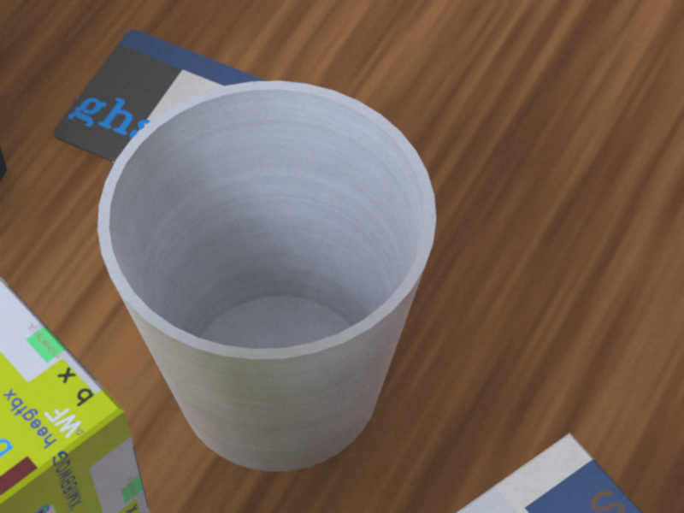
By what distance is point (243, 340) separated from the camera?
19.93 inches

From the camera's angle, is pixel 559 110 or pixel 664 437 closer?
pixel 664 437

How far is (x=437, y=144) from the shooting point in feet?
1.815

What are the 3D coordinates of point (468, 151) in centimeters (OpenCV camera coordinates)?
(4.3, -3.6, 55.1)

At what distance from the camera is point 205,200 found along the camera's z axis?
0.473 metres

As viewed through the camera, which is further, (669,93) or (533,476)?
(669,93)

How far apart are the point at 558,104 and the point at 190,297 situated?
15.4 cm

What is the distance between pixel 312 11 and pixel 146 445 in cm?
18.1

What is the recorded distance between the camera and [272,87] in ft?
1.474

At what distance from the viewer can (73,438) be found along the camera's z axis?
0.281 metres

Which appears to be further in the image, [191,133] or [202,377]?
[191,133]

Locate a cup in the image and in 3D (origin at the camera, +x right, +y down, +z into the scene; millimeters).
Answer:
(269, 262), at (-22, 2, 503)

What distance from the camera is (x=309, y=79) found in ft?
1.866

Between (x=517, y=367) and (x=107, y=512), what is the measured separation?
0.222 meters

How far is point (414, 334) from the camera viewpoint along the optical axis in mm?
512

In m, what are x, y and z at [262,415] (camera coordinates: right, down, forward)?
(-0.022, 0.043, 0.440)

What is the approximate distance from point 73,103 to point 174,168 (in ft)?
0.394

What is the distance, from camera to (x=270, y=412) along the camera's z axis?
43.8cm
